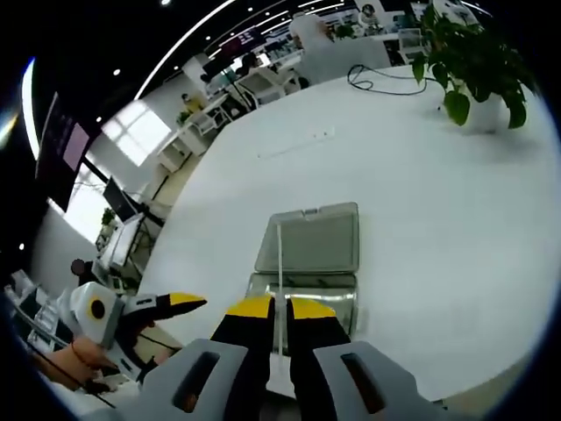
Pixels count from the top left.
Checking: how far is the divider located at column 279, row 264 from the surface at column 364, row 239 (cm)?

The estimated distance from the surface at column 364, row 239 to the divider located at column 279, row 264 is 14.0 centimeters.

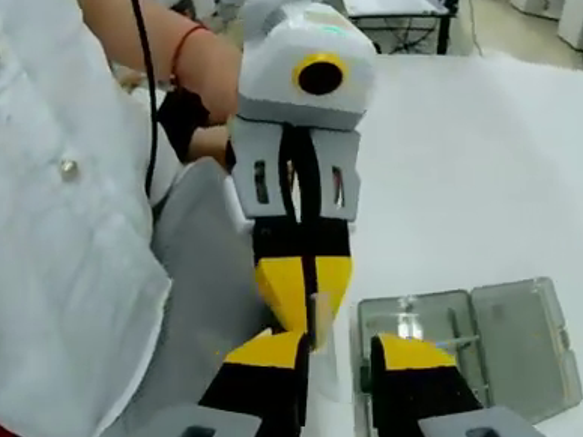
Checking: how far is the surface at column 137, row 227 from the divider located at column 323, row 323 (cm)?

The estimated distance from the divider located at column 323, row 323 to the surface at column 137, row 227 is 14.8 centimeters.

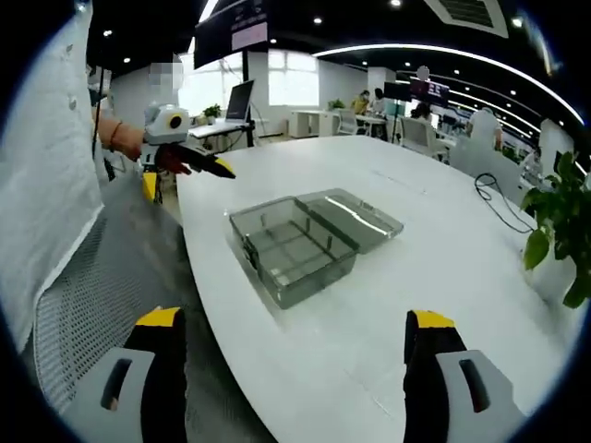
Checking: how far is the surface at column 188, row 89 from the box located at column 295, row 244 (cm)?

The estimated distance from the box located at column 295, row 244 to the surface at column 188, row 89 is 501.5 centimeters.

